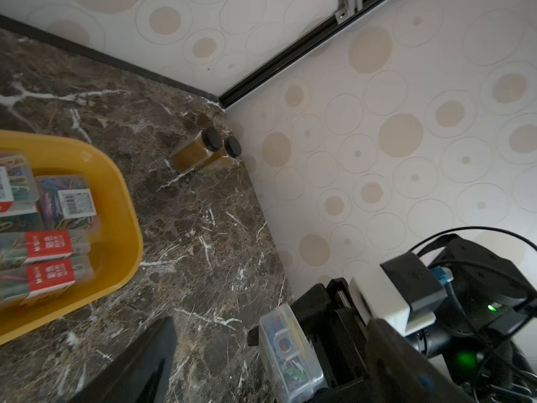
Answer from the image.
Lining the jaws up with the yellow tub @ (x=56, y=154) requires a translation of 23.6 centimetres left and 1.9 centimetres up.
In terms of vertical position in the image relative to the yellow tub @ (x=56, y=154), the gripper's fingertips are further down.
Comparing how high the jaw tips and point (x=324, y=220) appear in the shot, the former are lower.
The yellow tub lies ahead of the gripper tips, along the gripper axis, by 18.3 centimetres.
